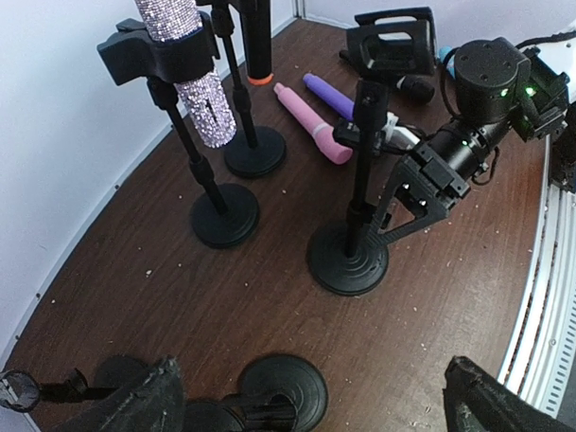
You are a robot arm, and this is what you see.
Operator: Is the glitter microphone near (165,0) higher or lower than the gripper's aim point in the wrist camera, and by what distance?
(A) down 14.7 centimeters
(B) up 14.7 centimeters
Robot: (B) up 14.7 centimeters
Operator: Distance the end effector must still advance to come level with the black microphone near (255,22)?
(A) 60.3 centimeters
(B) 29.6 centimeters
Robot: (B) 29.6 centimeters
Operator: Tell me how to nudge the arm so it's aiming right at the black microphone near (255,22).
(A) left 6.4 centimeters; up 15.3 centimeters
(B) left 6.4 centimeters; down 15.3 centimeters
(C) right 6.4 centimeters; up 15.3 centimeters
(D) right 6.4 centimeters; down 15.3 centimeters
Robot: (A) left 6.4 centimeters; up 15.3 centimeters
